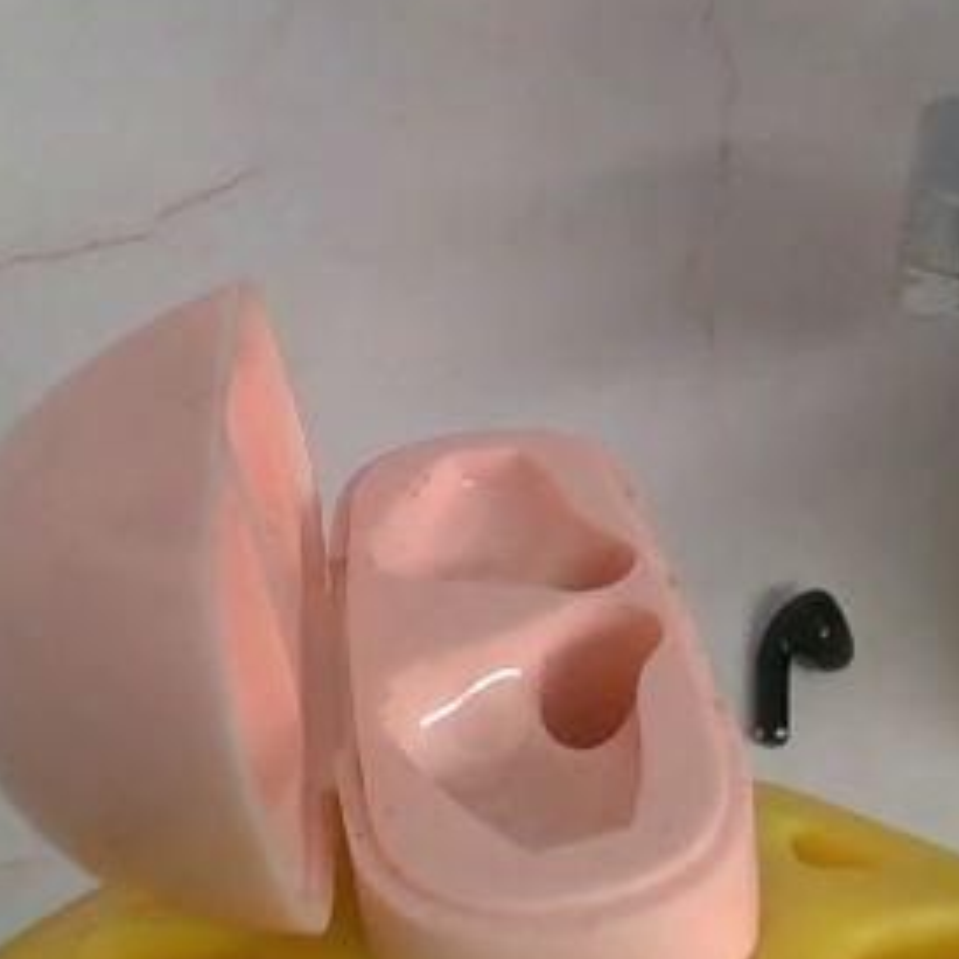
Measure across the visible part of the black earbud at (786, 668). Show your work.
Physical size ~ 2.7 cm
Opposite edges: (753, 709), (839, 604)
Apparent size = sqrt((839 - 753)**2 + (709 - 604)**2) = 136 px
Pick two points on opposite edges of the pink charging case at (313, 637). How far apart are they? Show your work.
Physical size ~ 4.8 cm
Opposite edges: (22, 423), (747, 956)
Apparent size = sqrt((747 - 22)**2 + (956 - 423)**2) = 900 px
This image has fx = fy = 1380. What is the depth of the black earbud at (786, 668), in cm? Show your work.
Distance = focal length * physical size / apparent size = 1380 * 2.7 / 136 = 27.4 cm
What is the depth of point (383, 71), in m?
0.336
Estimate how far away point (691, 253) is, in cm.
32.9
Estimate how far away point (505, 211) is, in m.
0.319
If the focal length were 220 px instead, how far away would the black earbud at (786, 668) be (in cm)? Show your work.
Distance = focal length * physical size / apparent size = 220 * 2.7 / 136 = 4.4 cm
